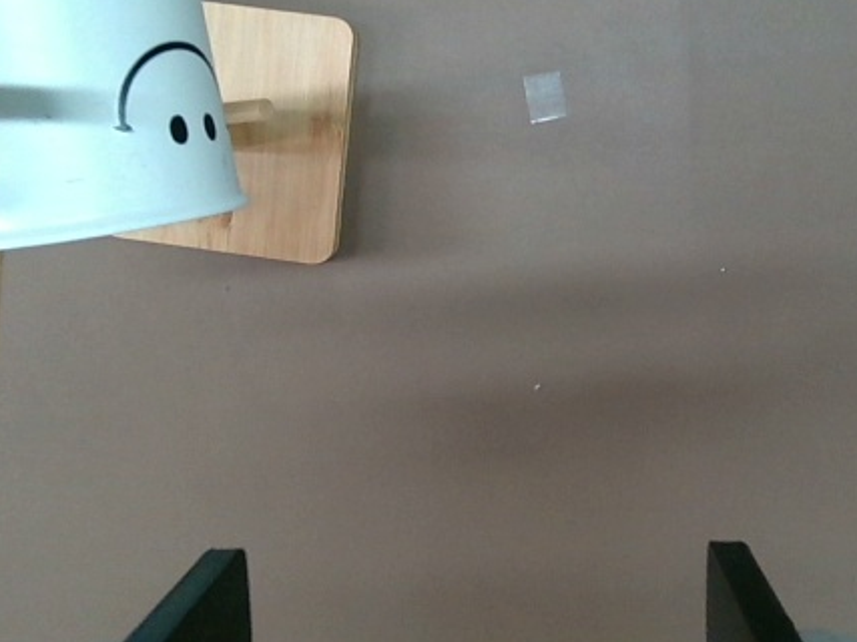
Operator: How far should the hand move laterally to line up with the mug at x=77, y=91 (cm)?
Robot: Compared with the fingertips, the mug at x=77, y=91 sits off to the side by 13 centimeters to the left.
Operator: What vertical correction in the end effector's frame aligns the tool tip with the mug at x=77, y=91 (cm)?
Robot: The up/down move of the end effector in its own frame that lines it up with the mug at x=77, y=91 is 11 centimeters up.
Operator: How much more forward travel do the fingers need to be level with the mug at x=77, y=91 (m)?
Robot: Counting only the direction the gripper points, the mug at x=77, y=91 is ahead of the jaw tips by 0.08 meters.
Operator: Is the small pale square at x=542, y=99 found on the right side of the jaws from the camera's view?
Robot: yes
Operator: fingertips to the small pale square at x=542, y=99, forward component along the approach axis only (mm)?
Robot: Along where the gripper points, the separation between its tips and the small pale square at x=542, y=99 is 354 millimeters.
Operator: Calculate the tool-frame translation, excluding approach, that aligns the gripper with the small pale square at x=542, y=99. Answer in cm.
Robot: The in-plane displacement from the gripper axis to the small pale square at x=542, y=99 amounts to 2 centimeters to the right and 14 centimeters up.
